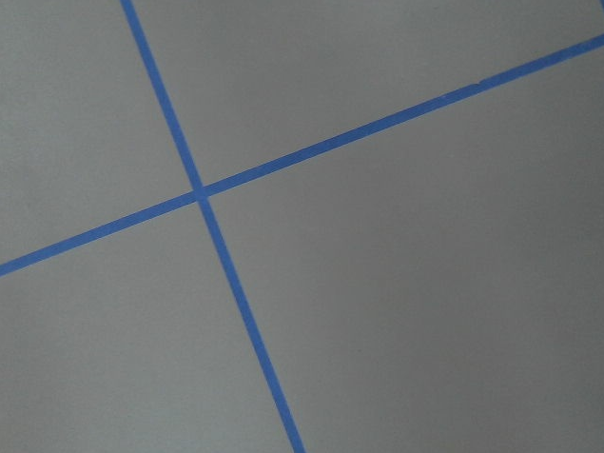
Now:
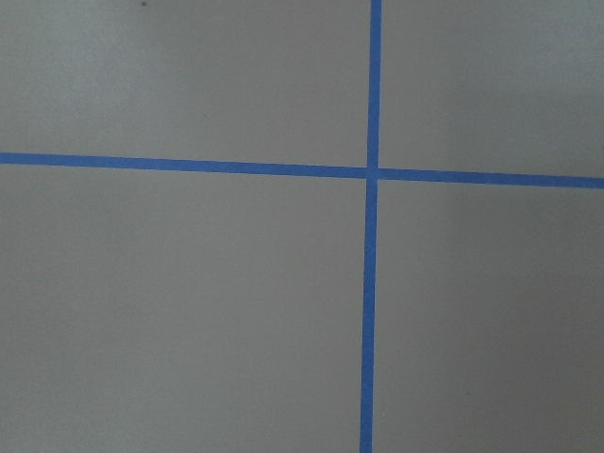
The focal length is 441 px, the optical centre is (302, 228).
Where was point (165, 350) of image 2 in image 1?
[114, 373]
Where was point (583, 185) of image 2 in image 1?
[469, 95]
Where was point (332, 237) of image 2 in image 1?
[242, 217]
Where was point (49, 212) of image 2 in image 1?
out of view
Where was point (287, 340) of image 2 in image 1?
[228, 327]
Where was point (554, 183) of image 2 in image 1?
[441, 101]
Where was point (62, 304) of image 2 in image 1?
out of view
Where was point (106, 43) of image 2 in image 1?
out of view
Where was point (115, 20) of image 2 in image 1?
out of view
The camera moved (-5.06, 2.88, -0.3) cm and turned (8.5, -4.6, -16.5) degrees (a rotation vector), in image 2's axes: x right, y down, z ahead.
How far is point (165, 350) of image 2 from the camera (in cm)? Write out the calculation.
Match in image 1: (114, 373)
Lens distortion: small
With the camera's turn undone = (114, 373) rotated by (-8.5, 4.6, 16.5) degrees = (103, 385)
Disparity in x = 103 - 165 = -62 px
Pixels from centre = 103 - 302 = -199 px
Depth = (focal length * move right - pixels from centre * move ahead) / disparity = (441 * (-5.06) - (-199) * (-0.3)) / (-62) = (-2231.46 - 59.7) / (-62) = -2291.16 / (-62) = 37.0 cm
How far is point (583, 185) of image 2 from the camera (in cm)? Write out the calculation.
Match in image 1: (469, 95)
Lens distortion: small
With the camera's turn undone = (469, 95) rotated by (-8.5, 4.6, 16.5) degrees = (528, 217)
Disparity in x = 528 - 583 = -55 px
Pixels from centre = 528 - 302 = 226 px
Depth = (focal length * move right - pixels from centre * move ahead) / disparity = (441 * (-5.06) - 226 * (-0.3)) / (-55) = (-2231.46 - (-67.8)) / (-55) = -2163.66 / (-55) = 39.3 cm
